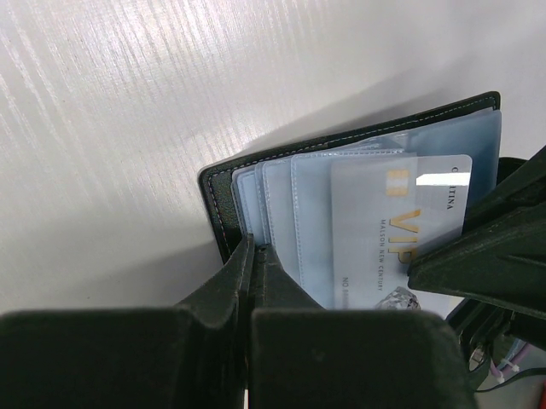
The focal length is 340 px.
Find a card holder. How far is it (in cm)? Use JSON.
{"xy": [215, 178], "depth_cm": 13.4}
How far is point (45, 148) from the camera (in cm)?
10.2
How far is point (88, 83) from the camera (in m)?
0.105
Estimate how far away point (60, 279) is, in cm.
11.3
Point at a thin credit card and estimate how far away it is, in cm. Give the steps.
Pixel: (398, 208)
Edge pixels: (333, 236), (458, 236)
Size in pixels = 458 - 333 = 125 px
Actual size ≈ 5.1 cm
Depth = focal length × actual size / size in pixels = 340 × 5.1 / 125 = 13.9 cm
